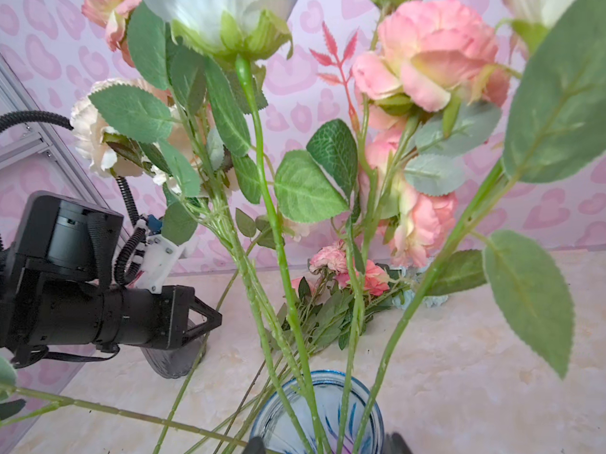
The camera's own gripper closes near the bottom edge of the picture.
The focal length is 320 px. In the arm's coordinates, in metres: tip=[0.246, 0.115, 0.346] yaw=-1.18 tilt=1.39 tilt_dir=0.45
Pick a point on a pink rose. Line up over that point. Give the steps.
Pink rose: pixel (438, 41)
Spot straight below the gripper: below the picture
Error right in the picture ≈ 0.072 m
Error up in the picture ≈ 0.111 m
Picture right, in the arm's axes = (cos(yaw), sin(yaw)) = (cos(-1.18), sin(-1.18)) = (0.381, -0.925)
Picture up, in the arm's axes = (-sin(yaw), cos(yaw)) = (0.925, 0.381)
Move = error right · picture right + error up · picture up = 0.072 · (0.381, -0.925) + 0.111 · (0.925, 0.381) = (0.130, -0.024) m
New position = tip + move = (0.246, 0.115) + (0.130, -0.024) = (0.376, 0.091) m
Distance to move = √(0.130² + (-0.024)²) = 0.132 m
Lined up to begin with (within 0.02 m)? 0.132 ≥ 0.02, so no
